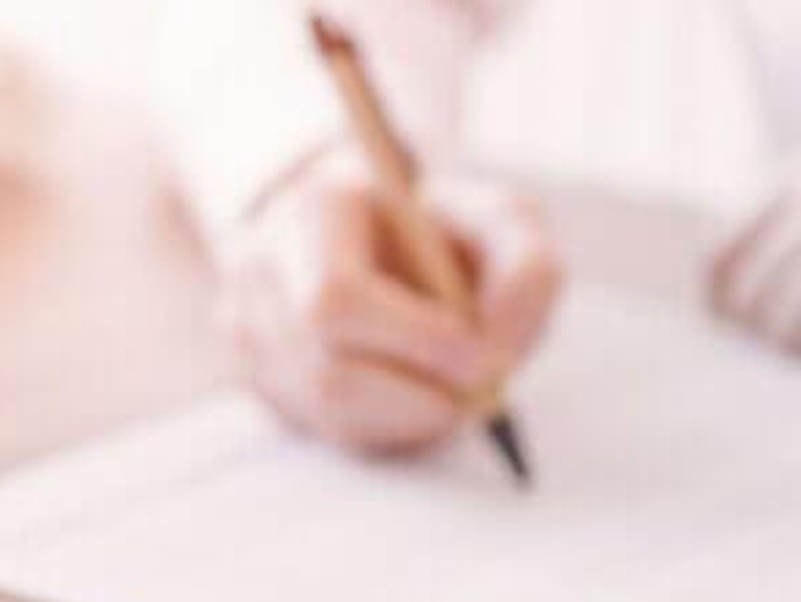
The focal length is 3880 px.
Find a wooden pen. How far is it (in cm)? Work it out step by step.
Location: (415, 216)
Edge pixels: (317, 14), (529, 483)
Apparent span = sqrt((529 - 317)^2 + (483 - 14)^2) = 515 px
Actual span: about 13.0 cm
Distance from the camera = focal length * actual span / apparent span = 3880 * 13.0 / 515 = 97.9 cm
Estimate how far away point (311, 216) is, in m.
0.997
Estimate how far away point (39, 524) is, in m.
0.937
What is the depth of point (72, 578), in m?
0.899
